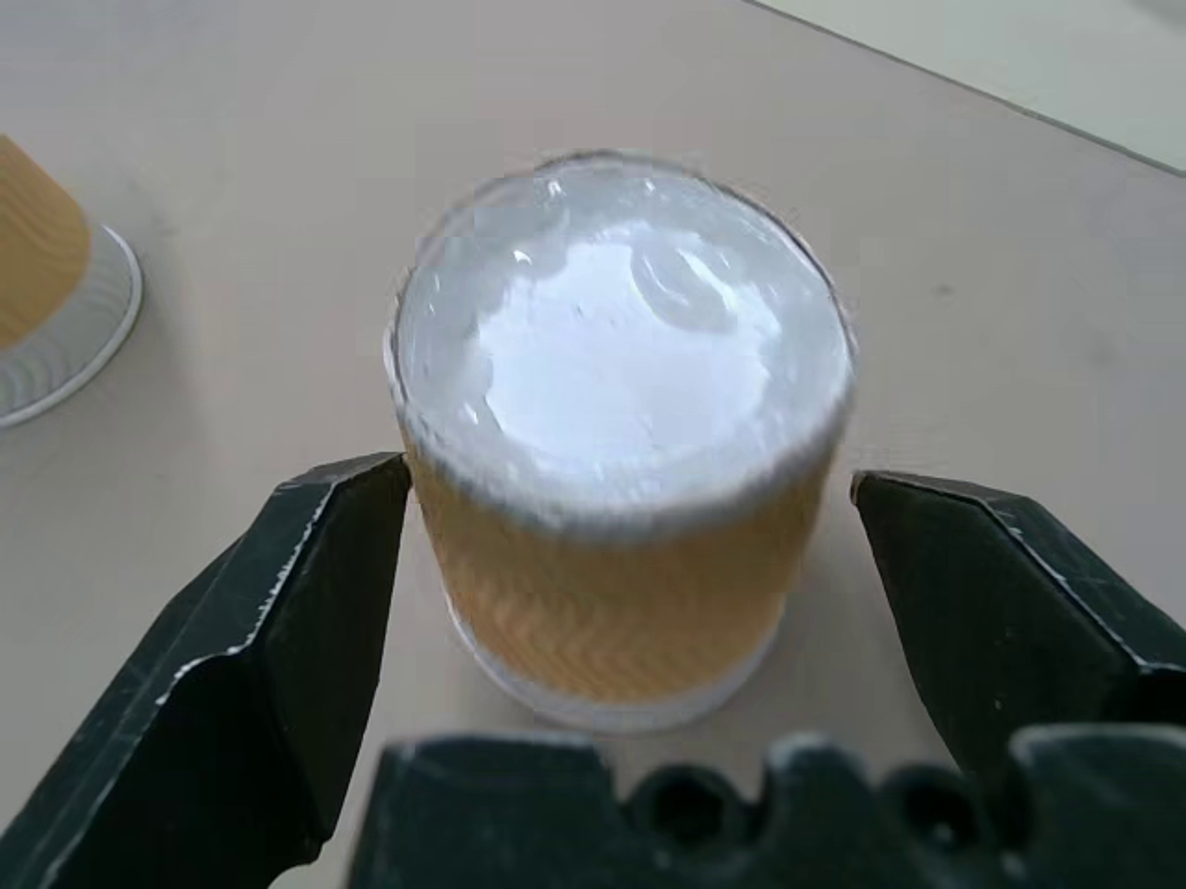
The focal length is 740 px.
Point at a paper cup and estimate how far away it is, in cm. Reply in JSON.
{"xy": [619, 347], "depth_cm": 9.8}
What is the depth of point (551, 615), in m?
0.105
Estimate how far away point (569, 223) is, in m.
0.110
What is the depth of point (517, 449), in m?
0.090
